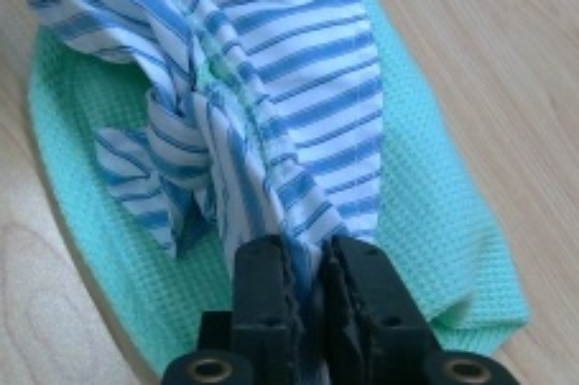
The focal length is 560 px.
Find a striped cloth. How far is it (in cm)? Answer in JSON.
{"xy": [251, 159], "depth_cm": 10.0}
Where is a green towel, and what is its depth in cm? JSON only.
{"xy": [429, 256], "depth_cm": 14.5}
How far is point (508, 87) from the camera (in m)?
0.239
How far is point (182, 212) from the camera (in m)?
0.143
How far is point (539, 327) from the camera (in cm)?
18.8
